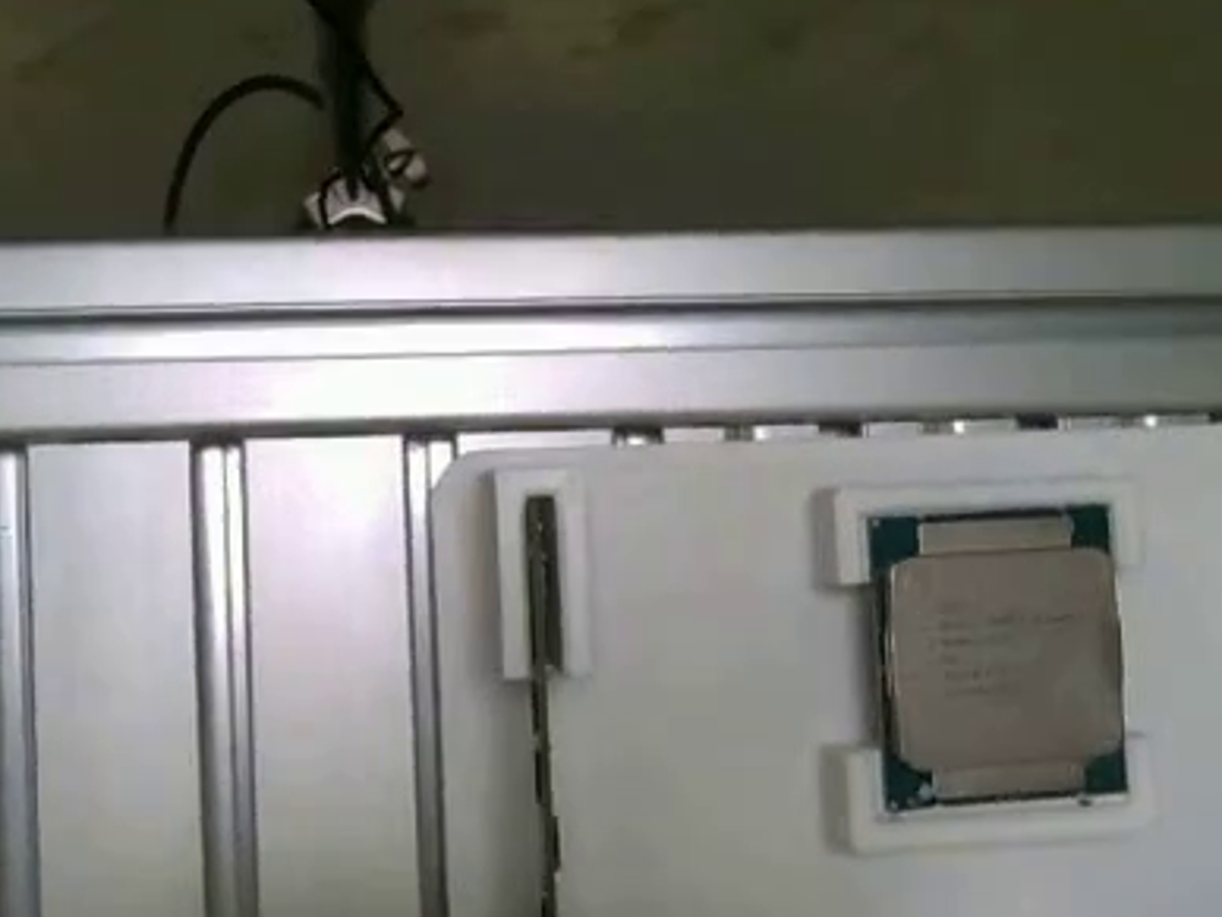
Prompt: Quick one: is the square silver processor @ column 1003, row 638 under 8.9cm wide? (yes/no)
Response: yes

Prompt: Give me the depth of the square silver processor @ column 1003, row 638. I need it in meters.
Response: 0.217m

